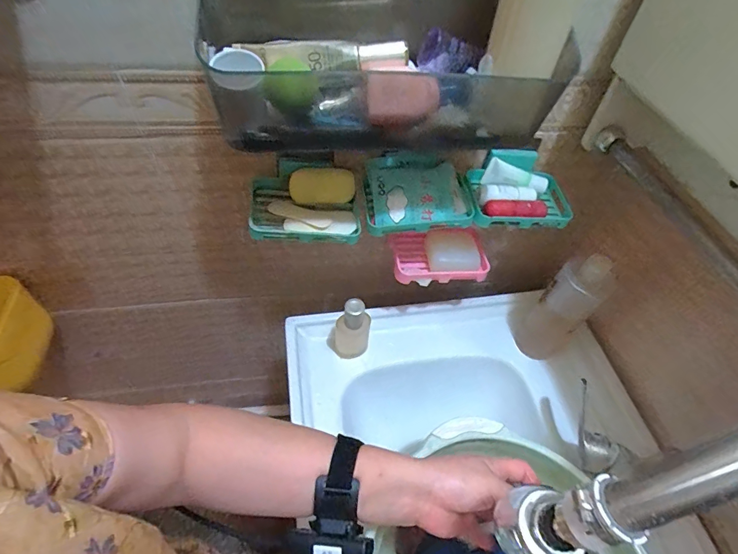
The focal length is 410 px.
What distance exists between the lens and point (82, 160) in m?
0.454

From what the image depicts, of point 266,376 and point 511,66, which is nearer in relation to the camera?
point 511,66

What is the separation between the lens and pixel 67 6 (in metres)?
0.381

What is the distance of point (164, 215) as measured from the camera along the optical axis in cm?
52.9

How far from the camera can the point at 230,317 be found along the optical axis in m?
0.728

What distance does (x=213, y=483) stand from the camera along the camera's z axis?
324 mm

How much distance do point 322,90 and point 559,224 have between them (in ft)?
1.079

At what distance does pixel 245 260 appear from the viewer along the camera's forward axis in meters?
0.625

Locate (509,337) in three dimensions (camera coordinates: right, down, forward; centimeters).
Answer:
(22.7, 9.7, 66.0)

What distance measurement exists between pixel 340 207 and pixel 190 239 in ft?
0.743

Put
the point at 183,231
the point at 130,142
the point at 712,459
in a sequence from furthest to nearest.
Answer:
1. the point at 183,231
2. the point at 130,142
3. the point at 712,459

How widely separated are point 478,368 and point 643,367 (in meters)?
0.219

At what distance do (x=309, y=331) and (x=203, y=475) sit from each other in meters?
0.306

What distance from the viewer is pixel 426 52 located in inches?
14.87

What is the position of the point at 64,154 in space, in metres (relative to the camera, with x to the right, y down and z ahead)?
(-0.333, -0.134, 0.444)

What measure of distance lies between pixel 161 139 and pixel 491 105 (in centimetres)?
34.9

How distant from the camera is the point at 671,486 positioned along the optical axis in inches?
7.55

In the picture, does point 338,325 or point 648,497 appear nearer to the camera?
point 648,497

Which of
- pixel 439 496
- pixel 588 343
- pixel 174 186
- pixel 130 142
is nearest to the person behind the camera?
pixel 439 496

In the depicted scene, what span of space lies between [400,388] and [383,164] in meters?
0.338

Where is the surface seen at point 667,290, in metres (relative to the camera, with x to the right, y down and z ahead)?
(0.373, 0.017, 0.509)

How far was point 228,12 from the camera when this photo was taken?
0.378 m

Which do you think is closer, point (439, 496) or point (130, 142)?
point (439, 496)
